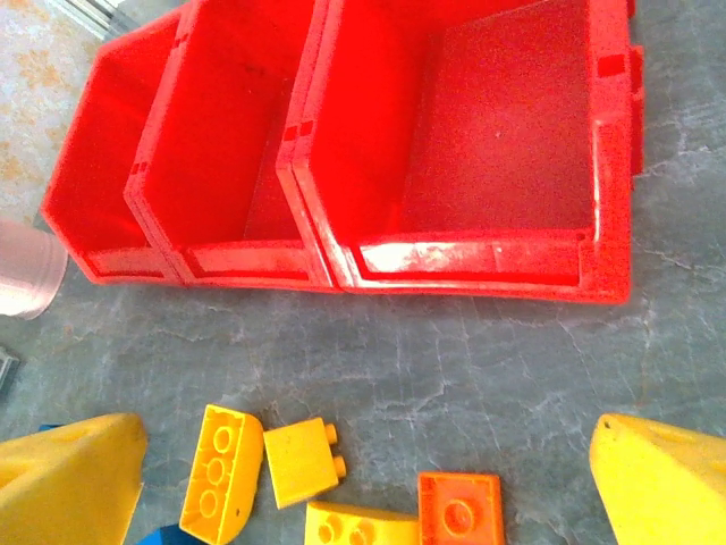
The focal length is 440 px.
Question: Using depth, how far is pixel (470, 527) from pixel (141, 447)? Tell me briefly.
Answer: About 13 cm apart.

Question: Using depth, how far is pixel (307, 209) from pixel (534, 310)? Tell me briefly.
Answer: About 11 cm apart.

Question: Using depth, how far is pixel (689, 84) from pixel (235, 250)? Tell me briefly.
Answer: About 23 cm apart.

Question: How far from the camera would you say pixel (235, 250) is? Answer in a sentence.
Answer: It's roughly 24 cm from the lens.

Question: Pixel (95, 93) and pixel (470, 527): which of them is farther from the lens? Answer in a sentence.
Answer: The farther one is pixel (95, 93).

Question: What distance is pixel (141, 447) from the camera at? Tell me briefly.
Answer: Somewhere near 9 cm.

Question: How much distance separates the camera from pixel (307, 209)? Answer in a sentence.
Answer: The depth is 19 cm.

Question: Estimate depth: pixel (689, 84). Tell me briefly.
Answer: Depth: 19 cm.

